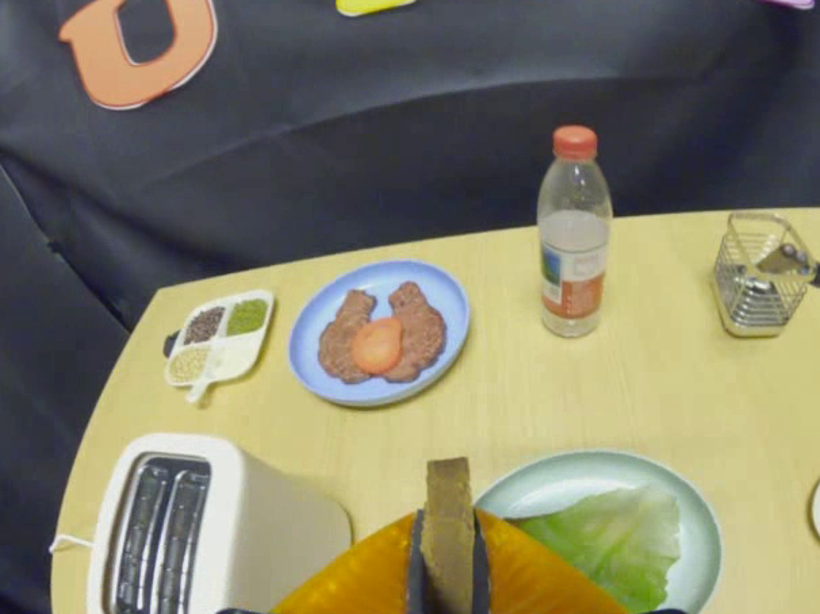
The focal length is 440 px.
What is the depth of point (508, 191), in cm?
67.0
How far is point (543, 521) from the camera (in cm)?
28.7
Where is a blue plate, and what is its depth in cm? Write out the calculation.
Pixel: (374, 279)
Edges: (292, 368), (466, 299)
Size in the image = sqrt((466 - 292)^2 + (368 - 299)^2) = 187 px
True size ≈ 21.1 cm
Distance from the camera = focal length * true size / size in the image = 440 * 21.1 / 187 = 49.6 cm
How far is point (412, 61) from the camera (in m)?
0.500
